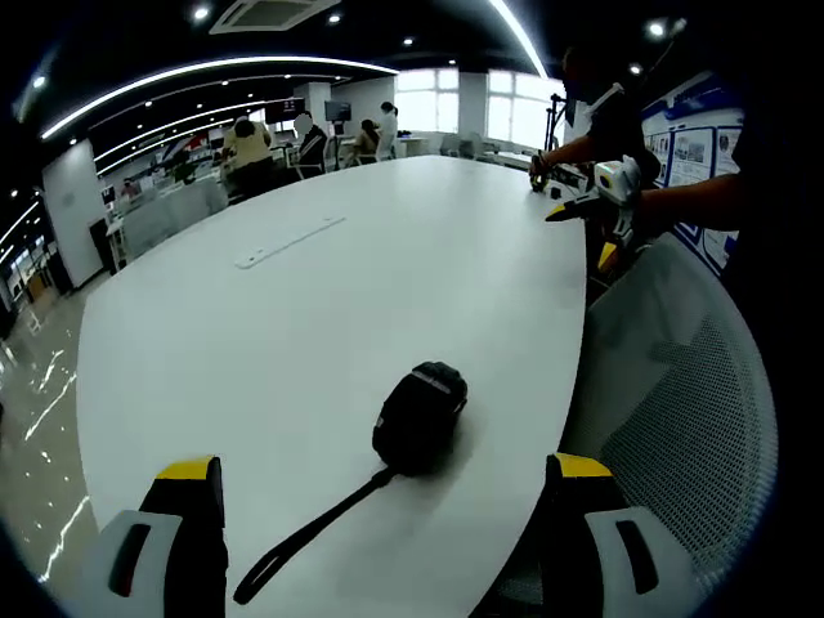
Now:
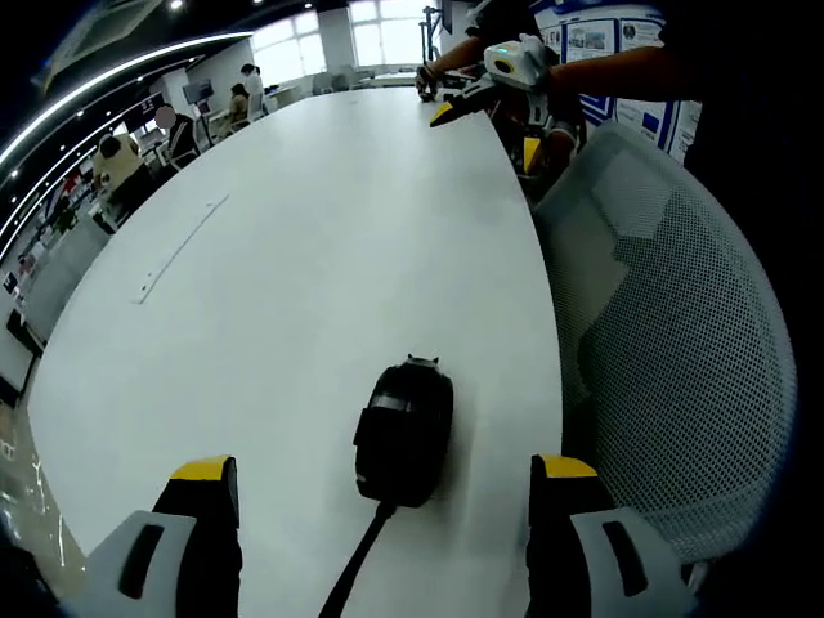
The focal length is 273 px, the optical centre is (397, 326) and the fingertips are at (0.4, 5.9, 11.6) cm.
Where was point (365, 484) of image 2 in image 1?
[379, 432]
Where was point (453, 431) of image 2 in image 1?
[462, 437]
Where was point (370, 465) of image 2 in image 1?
[390, 421]
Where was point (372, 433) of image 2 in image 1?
[402, 395]
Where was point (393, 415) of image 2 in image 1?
[423, 386]
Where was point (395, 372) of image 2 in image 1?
[429, 364]
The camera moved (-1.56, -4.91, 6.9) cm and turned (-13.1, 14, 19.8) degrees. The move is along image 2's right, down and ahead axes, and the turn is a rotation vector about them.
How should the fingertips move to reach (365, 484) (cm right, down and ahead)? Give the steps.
Match in image 1: (379, 432)
Lens distortion: too large to triangulate
Depth ≈ 12.9 cm
Right of the camera ≈ -1.8 cm
Down from the camera ≈ 8.5 cm
Offset = (right, down, depth) - fingertips = (-1.8, 8.5, 12.9) - (0.4, 5.9, 11.6) = (-2.2, 2.6, 1.3) cm
Between the fingers? no
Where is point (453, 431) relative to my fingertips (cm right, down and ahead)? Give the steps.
Match in image 1: (462, 437)
Lens distortion: small
Corrected for the turn = (462, 437) rotated by (13.1, -14, -19.8) degrees = (414, 353)
Parallax in y = 353 - 431 = -78 px
Pixels from centre = 353 - 326 = 27 px
Depth = (focal length * move down - pixels from centre * move ahead) / parallax = (273 * (-4.91) - 27 * 6.9) / (-78) = (-1340.43 - 186.3) / (-78) = -1526.73 / (-78) = 19.6 cm
Right of the camera ≈ 4.3 cm
Down from the camera ≈ 8.1 cm
Offset = (right, down, depth) - fingertips = (4.3, 8.1, 19.6) - (0.4, 5.9, 11.6) = (3.9, 2.2, 8.0) cm
Between the fingers? no
